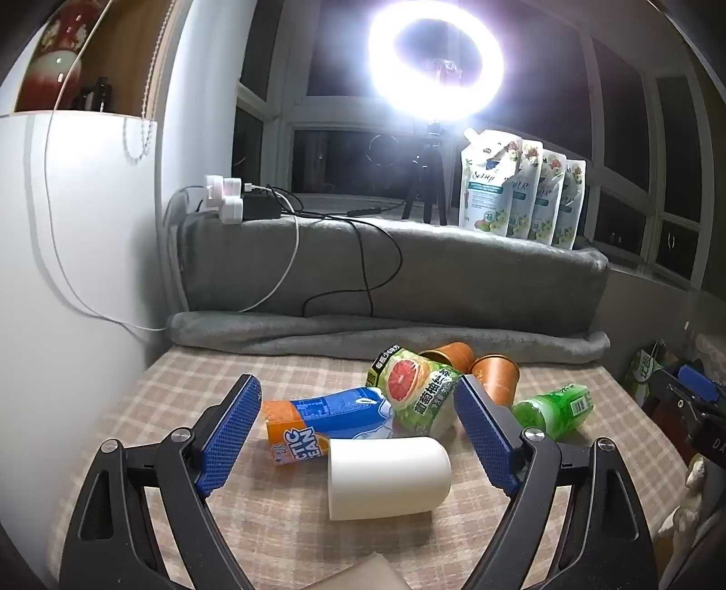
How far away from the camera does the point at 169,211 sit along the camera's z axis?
39.5cm

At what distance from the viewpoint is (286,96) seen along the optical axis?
866 mm

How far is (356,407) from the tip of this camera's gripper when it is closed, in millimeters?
126

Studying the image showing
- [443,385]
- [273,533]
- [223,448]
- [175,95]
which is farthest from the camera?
[175,95]

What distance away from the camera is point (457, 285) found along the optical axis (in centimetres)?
41.3

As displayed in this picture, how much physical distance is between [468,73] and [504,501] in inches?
25.99

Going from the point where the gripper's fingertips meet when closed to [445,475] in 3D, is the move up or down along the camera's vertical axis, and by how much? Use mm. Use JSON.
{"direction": "down", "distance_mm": 99}

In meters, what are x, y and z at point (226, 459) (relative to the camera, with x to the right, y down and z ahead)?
(-0.044, 0.053, 0.075)

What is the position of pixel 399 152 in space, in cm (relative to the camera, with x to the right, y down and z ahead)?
(17.2, -61.5, 102.9)

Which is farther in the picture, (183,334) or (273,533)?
(183,334)

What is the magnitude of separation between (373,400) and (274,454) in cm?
10.4

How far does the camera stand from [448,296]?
0.421 meters

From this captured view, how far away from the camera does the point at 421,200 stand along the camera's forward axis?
18.44 inches

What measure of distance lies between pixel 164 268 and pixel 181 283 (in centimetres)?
4.8

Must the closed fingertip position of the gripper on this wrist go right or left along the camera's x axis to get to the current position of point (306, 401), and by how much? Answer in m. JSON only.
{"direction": "left", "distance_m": 0.048}

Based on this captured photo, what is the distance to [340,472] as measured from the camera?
16.9 cm

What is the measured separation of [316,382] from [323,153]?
0.995m

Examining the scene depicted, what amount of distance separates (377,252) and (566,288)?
14.15 inches

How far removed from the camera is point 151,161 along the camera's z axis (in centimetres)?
32.8

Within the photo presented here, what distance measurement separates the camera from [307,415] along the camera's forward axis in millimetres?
229

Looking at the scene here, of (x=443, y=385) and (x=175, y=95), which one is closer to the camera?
(x=443, y=385)

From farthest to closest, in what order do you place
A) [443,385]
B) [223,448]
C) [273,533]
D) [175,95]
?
[175,95], [443,385], [273,533], [223,448]

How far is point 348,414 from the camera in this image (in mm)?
236

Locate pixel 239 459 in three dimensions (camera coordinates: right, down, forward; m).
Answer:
(-0.117, 0.156, 0.226)

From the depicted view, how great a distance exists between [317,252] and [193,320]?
0.738 feet

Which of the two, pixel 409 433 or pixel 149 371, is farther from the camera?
pixel 149 371

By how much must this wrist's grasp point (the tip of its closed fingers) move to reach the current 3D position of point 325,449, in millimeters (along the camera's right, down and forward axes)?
(-29, 98, 95)
